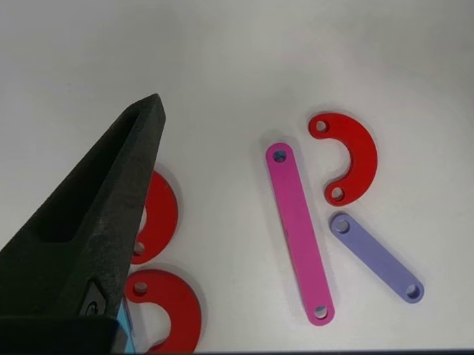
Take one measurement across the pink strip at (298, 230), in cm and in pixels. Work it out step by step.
Real span ≈ 13.2 cm
Opposite edges: (276, 143), (323, 324)
Span in the image = √((323 - 276)² + (324 - 143)²) = 187 px
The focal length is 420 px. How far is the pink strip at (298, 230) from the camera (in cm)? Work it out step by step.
Distance from the camera = focal length · real span / span in the image = 420 · 13.2 / 187 = 29.6 cm
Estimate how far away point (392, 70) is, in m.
0.325
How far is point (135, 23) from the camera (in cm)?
30.6
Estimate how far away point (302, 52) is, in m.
0.318
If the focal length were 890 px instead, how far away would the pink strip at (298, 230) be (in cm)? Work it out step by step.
Distance from the camera = focal length · real span / span in the image = 890 · 13.2 / 187 = 62.8 cm
